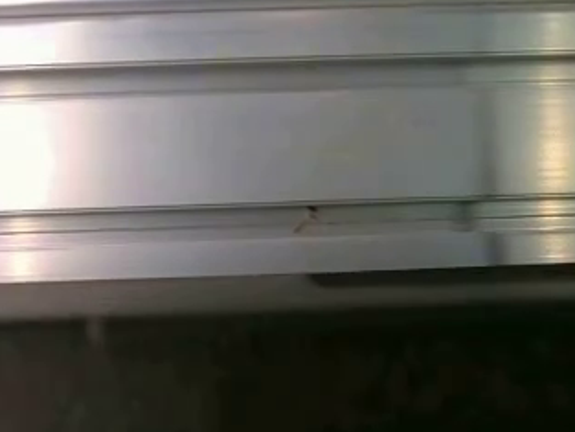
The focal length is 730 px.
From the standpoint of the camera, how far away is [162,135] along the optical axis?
8.26 inches

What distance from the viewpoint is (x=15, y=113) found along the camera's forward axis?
0.691ft

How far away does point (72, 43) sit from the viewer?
0.21 m

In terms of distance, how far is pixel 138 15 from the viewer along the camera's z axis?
20.5 cm

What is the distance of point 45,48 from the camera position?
0.21 metres

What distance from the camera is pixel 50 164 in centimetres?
21.0
